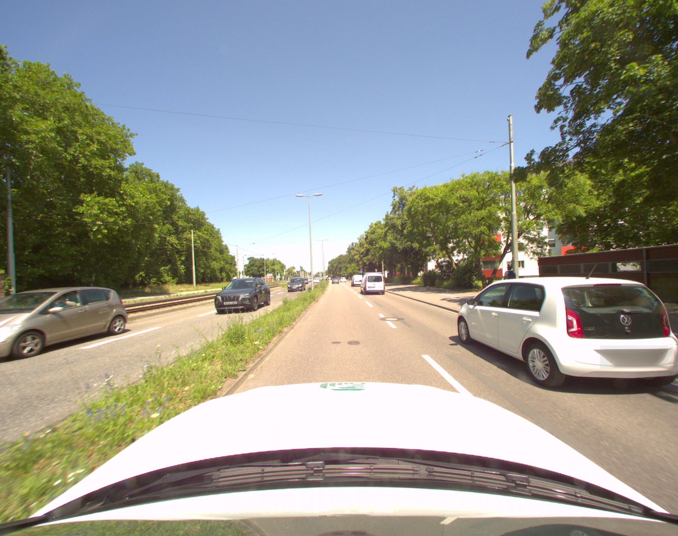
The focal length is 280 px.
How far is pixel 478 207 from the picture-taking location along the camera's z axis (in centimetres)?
1973

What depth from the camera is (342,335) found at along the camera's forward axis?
730cm

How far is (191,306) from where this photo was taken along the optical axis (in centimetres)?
1832

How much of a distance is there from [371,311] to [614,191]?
33.6 ft

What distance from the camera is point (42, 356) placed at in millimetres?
6327

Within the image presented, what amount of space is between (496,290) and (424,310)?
738 cm

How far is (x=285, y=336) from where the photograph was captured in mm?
7276

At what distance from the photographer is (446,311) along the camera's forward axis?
11827mm

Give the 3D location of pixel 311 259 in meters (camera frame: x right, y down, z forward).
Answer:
(-2.38, -0.72, 24.82)

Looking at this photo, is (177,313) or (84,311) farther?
(177,313)

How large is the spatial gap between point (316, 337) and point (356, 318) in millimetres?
3271

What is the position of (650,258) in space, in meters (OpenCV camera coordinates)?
(12.89, -0.38, 11.71)

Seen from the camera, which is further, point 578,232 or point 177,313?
point 578,232

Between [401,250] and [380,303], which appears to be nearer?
[380,303]

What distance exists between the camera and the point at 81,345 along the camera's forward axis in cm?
738

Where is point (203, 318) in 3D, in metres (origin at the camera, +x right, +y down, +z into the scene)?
(-5.88, 2.16, 12.20)

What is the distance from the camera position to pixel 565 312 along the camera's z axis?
11.5 feet

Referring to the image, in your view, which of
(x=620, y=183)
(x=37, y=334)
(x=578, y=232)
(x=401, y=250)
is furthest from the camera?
(x=401, y=250)

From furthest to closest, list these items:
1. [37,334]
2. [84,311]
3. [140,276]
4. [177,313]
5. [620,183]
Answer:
[140,276] > [177,313] > [620,183] > [84,311] > [37,334]

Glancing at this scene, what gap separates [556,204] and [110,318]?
23.3 metres

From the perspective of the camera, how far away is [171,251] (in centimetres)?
5061

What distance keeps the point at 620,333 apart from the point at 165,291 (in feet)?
140

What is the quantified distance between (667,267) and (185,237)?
55753mm
